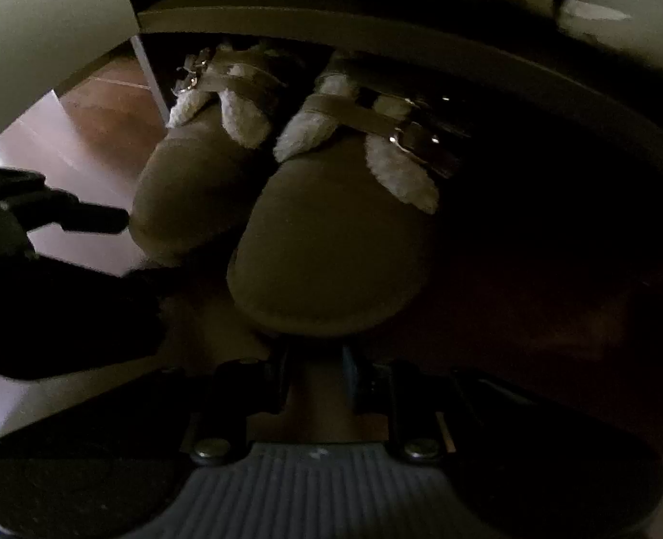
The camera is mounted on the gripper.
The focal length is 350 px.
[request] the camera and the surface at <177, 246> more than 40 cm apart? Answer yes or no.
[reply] no
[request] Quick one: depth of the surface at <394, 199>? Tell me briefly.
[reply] In camera coordinates, the surface at <394, 199> has a depth of 15.1 cm.
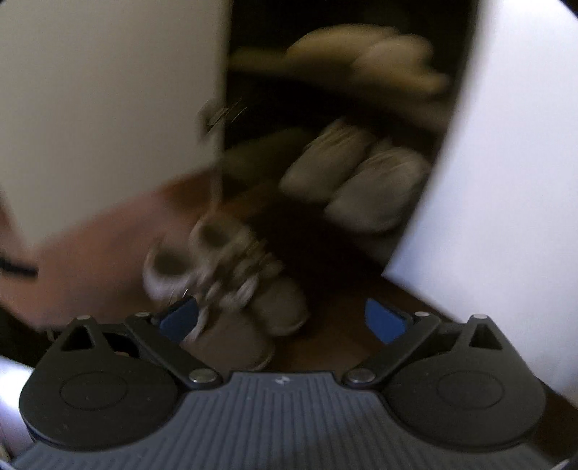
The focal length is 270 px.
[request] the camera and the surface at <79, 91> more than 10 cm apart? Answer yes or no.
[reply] yes
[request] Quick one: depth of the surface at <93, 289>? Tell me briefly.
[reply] In camera coordinates, the surface at <93, 289> has a depth of 40.9 cm.
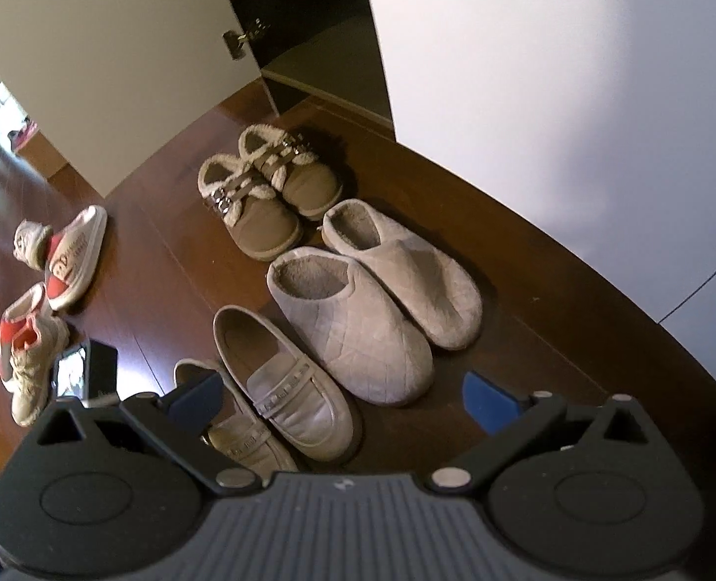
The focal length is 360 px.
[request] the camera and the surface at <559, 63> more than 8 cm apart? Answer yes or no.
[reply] yes
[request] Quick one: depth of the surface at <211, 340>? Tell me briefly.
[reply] In camera coordinates, the surface at <211, 340> has a depth of 52.4 cm.
